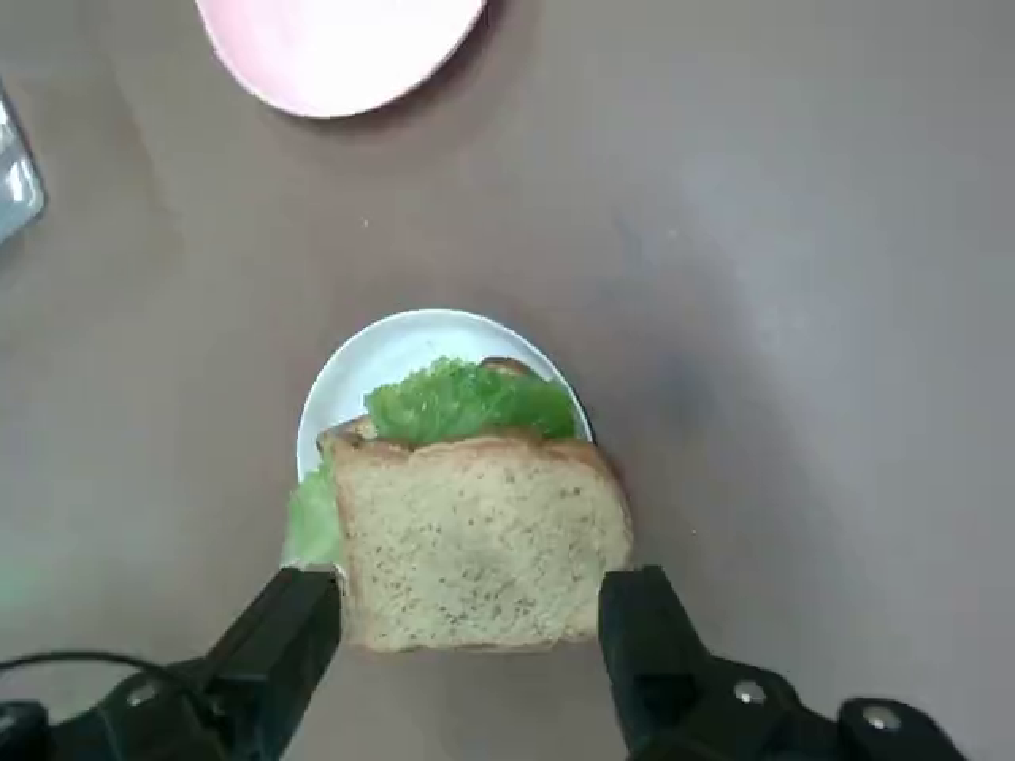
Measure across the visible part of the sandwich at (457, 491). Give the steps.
Physical size ~ 14.6 cm
Edge pixels: (456, 360), (459, 647)
Apparent size = sqrt((459 - 456)**2 + (647 - 360)**2) = 287 px
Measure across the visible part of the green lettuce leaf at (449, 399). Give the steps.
Physical size ~ 11.1 cm
Edge pixels: (367, 404), (566, 394)
Apparent size = sqrt((566 - 367)**2 + (404 - 394)**2) = 199 px
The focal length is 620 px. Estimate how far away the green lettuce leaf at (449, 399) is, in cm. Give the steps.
Depth = focal length * physical size / apparent size = 620 * 11.1 / 199 = 34.6 cm
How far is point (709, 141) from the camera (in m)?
0.307
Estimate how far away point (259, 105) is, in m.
0.387
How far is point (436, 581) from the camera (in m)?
0.292
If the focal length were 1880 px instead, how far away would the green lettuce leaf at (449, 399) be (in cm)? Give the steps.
Depth = focal length * physical size / apparent size = 1880 * 11.1 / 199 = 104.9 cm
